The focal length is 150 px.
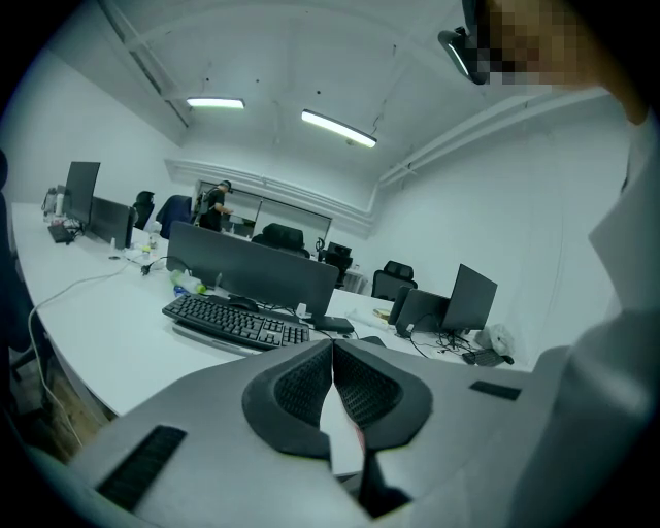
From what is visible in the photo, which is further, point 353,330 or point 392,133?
point 392,133

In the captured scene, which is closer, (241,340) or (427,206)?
(241,340)

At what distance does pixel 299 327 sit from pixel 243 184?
3.721m

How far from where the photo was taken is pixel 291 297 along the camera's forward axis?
2.144 feet

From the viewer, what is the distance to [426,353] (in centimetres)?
61.0

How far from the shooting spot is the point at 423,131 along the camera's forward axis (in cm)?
182.8

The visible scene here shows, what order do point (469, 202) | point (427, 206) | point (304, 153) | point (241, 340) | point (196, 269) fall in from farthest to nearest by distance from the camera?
1. point (304, 153)
2. point (427, 206)
3. point (469, 202)
4. point (196, 269)
5. point (241, 340)

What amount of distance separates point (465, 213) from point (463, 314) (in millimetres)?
1374

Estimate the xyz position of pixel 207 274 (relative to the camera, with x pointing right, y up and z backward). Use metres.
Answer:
(-0.537, -0.048, -0.571)

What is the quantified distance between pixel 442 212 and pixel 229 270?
2399 millimetres

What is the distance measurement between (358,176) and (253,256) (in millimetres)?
3571

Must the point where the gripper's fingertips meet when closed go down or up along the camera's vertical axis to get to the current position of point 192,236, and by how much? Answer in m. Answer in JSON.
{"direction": "up", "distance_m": 0.171}

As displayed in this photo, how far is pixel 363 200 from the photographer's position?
350.1cm

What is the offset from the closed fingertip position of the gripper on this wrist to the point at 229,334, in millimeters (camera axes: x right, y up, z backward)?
(-274, -132, -233)

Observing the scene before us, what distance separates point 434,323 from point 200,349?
3.681ft

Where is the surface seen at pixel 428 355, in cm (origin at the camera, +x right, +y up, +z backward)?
(45.2, -42.8, -59.7)

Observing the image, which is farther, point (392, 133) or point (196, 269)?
point (392, 133)

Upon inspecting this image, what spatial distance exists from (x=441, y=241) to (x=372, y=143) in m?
1.717

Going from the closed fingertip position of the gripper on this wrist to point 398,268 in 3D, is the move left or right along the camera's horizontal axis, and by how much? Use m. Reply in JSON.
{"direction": "right", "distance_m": 0.786}

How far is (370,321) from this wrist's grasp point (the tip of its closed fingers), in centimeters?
74.9

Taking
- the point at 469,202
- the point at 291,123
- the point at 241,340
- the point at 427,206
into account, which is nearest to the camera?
the point at 241,340

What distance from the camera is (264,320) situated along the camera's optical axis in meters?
0.462

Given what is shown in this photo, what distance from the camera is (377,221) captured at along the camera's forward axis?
359.6 centimetres

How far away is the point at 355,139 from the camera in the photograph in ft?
6.391

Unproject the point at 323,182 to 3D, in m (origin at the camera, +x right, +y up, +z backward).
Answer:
(-0.187, 1.859, -3.283)

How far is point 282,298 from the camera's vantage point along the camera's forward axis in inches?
25.47

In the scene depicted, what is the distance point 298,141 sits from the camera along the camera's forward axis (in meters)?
2.954
